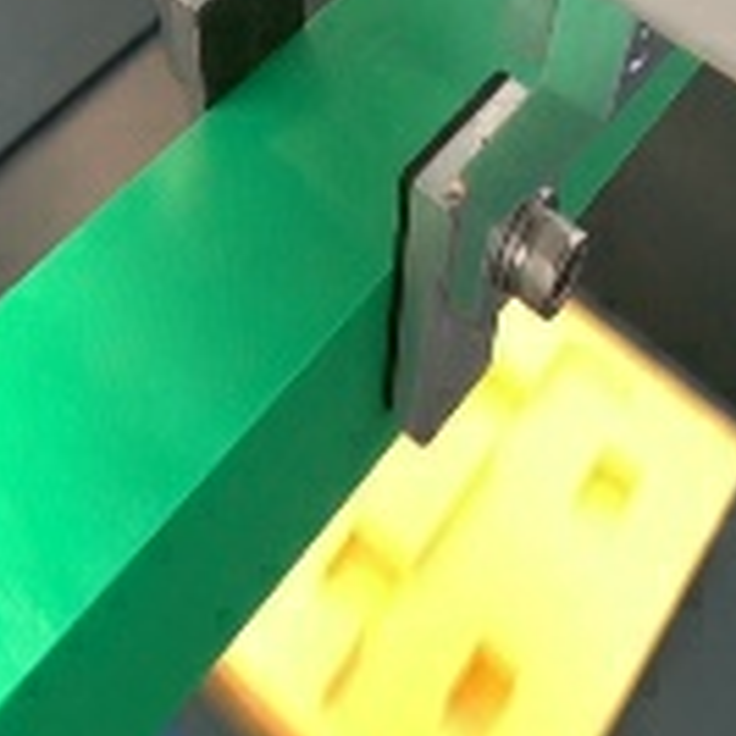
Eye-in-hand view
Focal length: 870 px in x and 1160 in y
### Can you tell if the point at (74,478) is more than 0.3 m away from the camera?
No.

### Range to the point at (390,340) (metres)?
0.141 m.

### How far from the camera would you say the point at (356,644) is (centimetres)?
37.9 cm.

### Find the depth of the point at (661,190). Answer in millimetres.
489 mm.

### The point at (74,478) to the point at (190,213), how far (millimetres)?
41 mm.

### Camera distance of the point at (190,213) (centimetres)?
13.8 cm.

